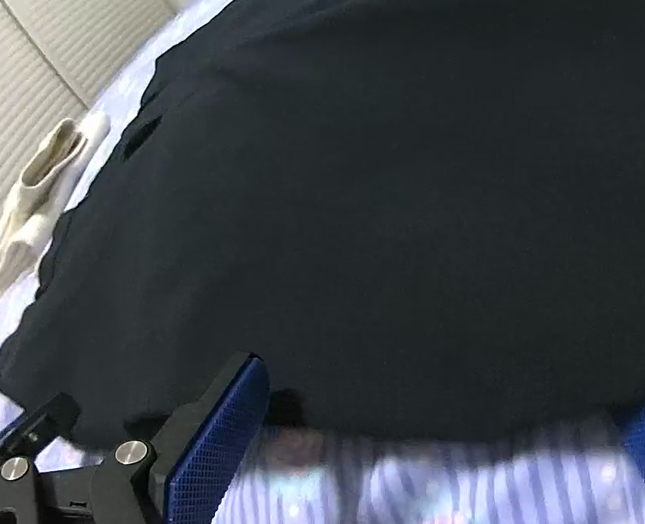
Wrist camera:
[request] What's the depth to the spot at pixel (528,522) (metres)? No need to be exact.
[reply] Roughly 0.10 m.
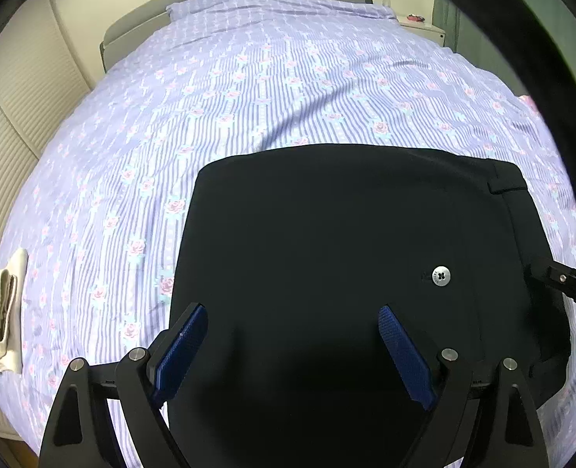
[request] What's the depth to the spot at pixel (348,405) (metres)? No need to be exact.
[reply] Roughly 0.11 m.
